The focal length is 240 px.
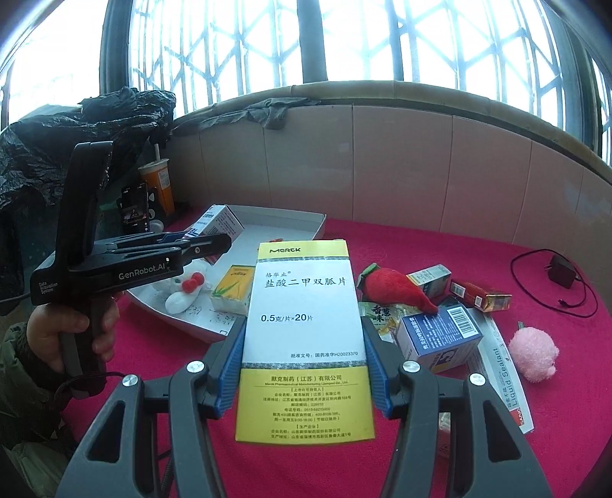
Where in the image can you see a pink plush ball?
[534, 351]

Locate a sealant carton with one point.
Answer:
(503,380)

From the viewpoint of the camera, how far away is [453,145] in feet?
1.138

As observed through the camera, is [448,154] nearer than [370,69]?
Yes

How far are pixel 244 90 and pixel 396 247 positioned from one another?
677 millimetres

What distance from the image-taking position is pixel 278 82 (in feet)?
1.875

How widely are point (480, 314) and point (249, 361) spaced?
272mm

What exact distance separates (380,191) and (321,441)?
0.465 metres

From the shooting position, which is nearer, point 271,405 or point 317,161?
point 271,405

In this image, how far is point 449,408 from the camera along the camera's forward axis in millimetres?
60

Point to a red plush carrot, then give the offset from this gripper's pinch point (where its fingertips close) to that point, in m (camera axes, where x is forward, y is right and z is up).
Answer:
(393, 287), offset (0.102, 0.093, 0.008)

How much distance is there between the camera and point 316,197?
0.513 meters

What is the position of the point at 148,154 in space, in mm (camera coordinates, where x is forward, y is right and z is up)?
(521, -445, 301)

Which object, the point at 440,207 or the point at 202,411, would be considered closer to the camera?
the point at 202,411

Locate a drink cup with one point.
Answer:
(158,184)

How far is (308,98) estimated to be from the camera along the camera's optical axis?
16.25 inches

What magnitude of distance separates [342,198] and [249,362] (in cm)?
44.9

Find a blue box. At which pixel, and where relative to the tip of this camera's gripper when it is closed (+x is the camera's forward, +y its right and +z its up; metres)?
[439,333], offset (0.058, 0.127, -0.033)

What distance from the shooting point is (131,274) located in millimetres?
117

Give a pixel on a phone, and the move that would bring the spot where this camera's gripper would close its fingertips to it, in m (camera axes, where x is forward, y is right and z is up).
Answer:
[134,210], offset (0.293, -0.379, 0.146)

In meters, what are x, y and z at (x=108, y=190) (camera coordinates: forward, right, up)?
(0.419, -0.483, 0.171)

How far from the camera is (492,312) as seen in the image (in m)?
0.250

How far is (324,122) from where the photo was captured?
41.5cm
